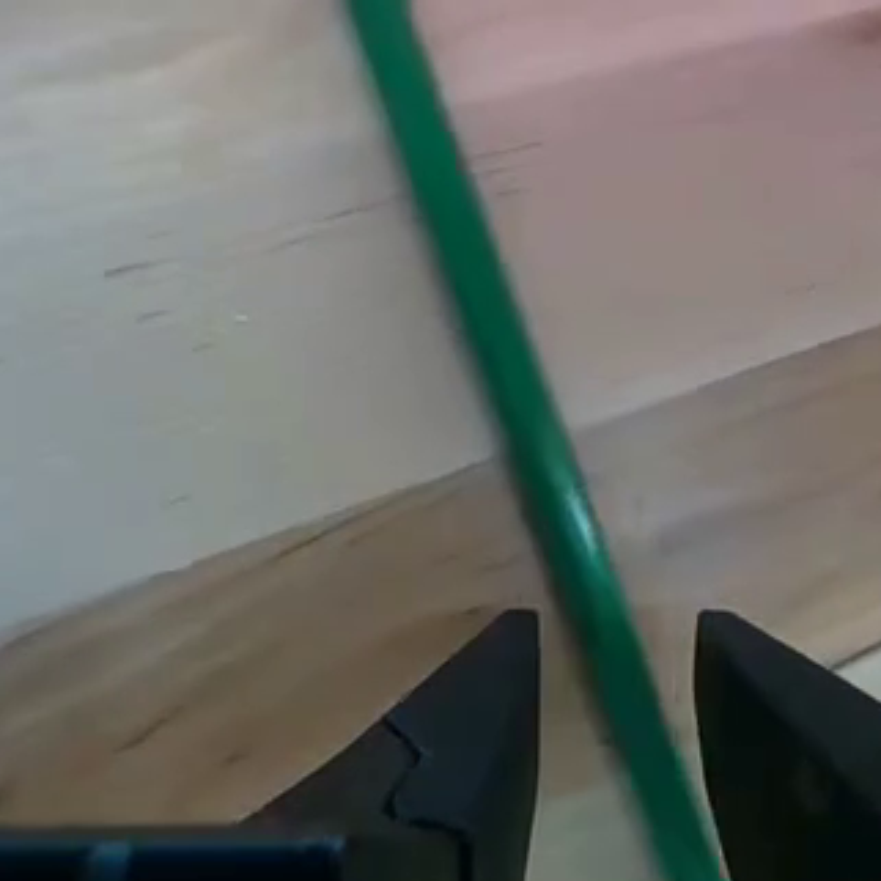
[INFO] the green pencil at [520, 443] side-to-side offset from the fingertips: Left by 1.4 cm.
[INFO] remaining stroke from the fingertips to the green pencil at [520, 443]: 1.3 cm.
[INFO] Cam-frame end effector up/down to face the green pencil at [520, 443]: Up.
